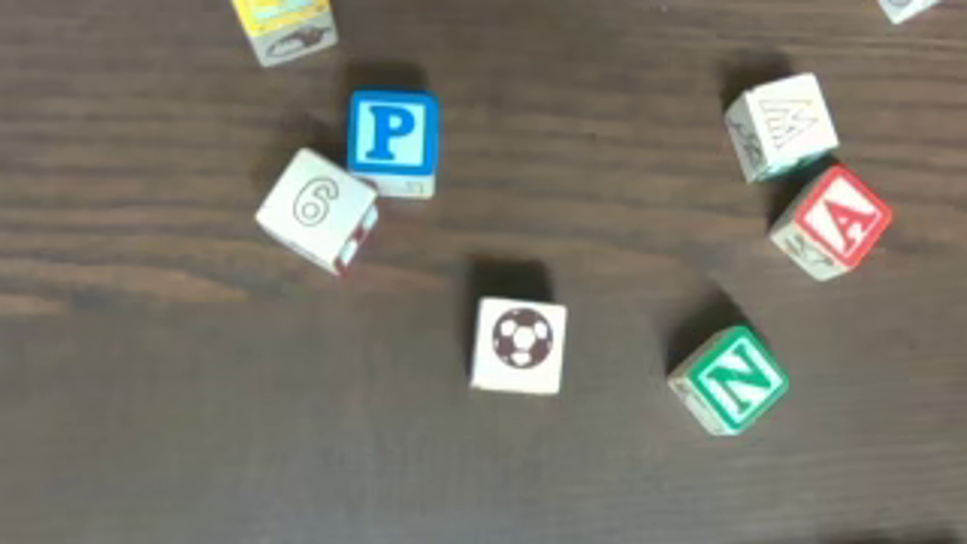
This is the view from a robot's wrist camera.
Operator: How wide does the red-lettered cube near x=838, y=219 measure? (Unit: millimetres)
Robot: 37 millimetres
